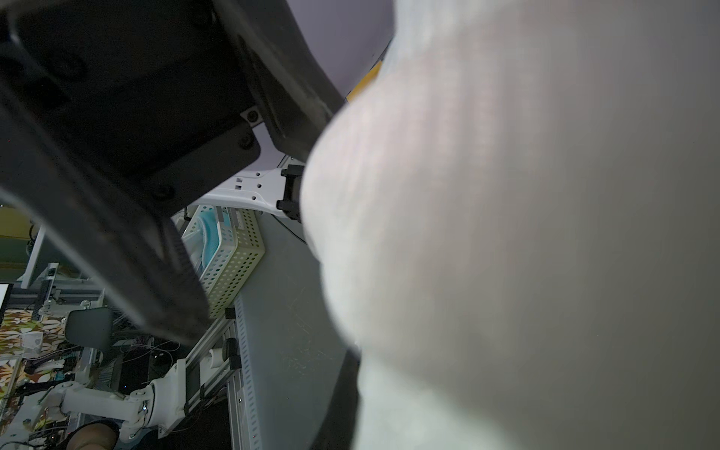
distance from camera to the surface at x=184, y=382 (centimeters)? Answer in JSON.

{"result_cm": 75.1}

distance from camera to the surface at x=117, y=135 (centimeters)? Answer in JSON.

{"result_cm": 8.3}

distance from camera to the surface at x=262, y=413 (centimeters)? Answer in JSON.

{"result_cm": 52.8}

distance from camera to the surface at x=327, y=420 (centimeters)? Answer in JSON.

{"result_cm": 6.5}

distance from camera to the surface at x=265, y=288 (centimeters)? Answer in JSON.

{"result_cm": 61.9}

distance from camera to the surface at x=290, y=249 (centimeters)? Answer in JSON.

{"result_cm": 58.6}

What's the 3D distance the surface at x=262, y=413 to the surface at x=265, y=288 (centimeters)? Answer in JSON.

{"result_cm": 24.1}

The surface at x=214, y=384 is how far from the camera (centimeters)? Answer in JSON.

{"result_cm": 65.0}

